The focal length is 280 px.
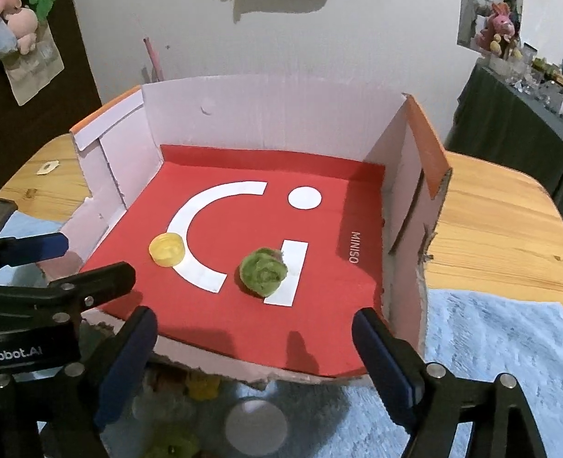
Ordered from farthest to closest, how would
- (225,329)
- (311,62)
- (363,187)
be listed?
(311,62), (363,187), (225,329)

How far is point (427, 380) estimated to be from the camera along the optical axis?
0.221 feet

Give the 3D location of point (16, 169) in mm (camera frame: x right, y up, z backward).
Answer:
(-1163, 280, -829)

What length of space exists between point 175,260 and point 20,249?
4.97 inches

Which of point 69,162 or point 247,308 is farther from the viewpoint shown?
point 69,162

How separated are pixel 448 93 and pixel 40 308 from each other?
132.6 cm

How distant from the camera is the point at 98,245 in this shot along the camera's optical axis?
9.32 inches

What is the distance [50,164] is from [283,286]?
18.66 inches

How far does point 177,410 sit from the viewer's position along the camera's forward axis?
146mm

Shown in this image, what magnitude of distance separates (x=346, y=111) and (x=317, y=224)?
108 mm

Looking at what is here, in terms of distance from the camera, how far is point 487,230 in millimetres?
257

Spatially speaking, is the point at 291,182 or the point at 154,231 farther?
the point at 291,182

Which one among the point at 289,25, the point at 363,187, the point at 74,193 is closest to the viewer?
the point at 363,187

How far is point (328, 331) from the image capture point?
0.587ft

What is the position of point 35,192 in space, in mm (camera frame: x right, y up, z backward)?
(-389, 62, -324)

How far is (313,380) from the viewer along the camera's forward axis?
11.8cm

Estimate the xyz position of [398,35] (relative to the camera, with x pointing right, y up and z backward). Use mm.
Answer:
(469, 733, -837)

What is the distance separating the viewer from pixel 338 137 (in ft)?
0.860

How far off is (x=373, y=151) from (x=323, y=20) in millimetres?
939

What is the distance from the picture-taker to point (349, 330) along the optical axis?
17.8cm

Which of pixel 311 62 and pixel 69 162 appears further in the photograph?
pixel 311 62

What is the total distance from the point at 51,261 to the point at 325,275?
0.748 feet

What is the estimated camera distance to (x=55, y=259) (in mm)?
184
